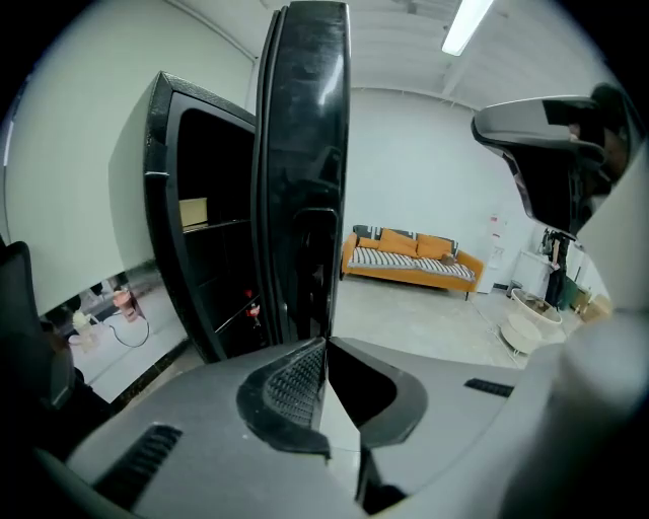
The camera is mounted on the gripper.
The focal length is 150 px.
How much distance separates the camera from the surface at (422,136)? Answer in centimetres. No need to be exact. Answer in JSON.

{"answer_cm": 157}

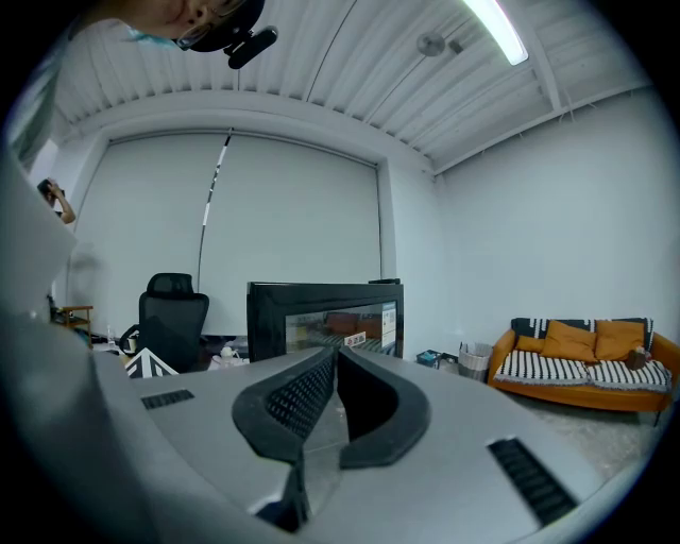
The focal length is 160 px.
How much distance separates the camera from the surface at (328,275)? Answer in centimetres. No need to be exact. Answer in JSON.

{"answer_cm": 148}

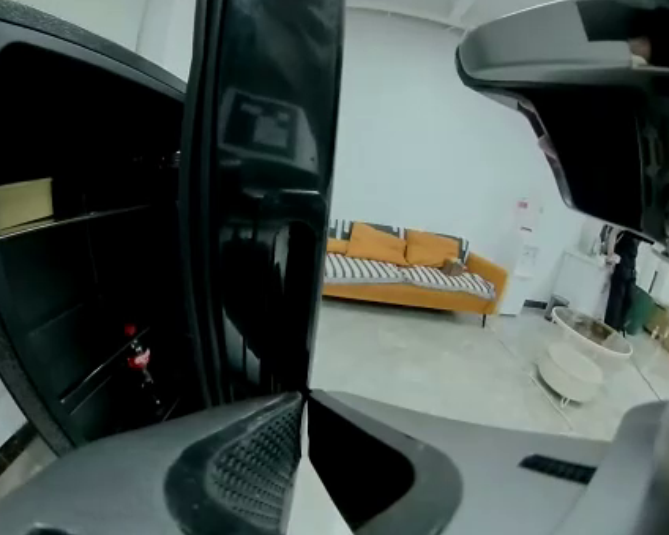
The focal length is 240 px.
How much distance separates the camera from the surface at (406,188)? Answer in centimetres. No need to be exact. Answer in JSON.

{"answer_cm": 221}

